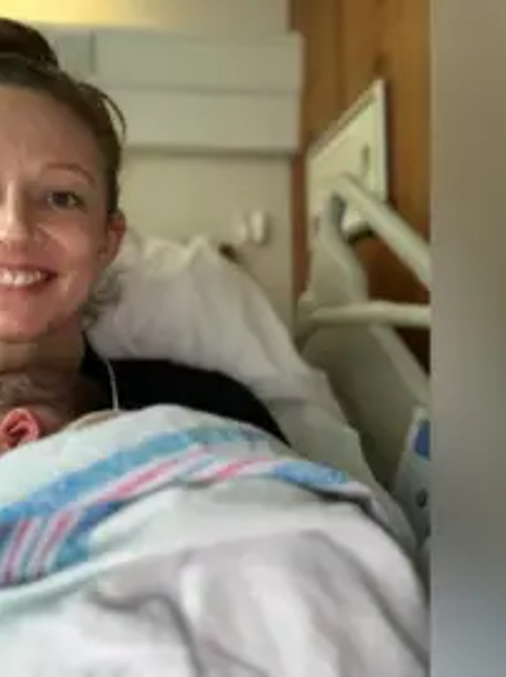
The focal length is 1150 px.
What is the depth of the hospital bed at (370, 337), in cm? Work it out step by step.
Opposite edges: (338, 176), (422, 545)
True size ≈ 33.1 cm
Apparent size = √((422 - 338)² + (545 - 176)²) = 378 px
Distance = focal length × true size / apparent size = 1150 × 33.1 / 378 = 100.7 cm
